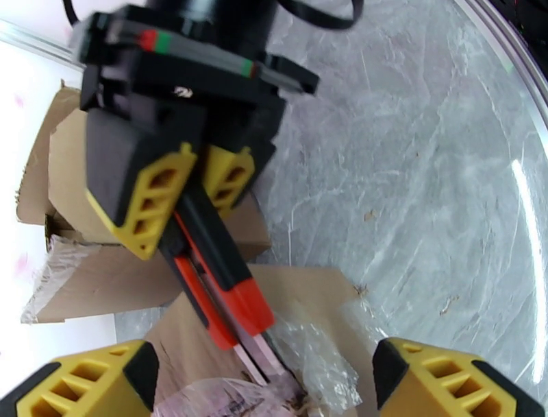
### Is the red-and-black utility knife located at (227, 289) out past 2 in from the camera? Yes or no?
Yes

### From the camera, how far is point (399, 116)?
Roughly 9.9 in

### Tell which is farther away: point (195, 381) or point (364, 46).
Point (364, 46)

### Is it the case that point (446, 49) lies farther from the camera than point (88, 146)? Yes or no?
Yes

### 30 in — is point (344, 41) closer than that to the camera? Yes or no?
Yes

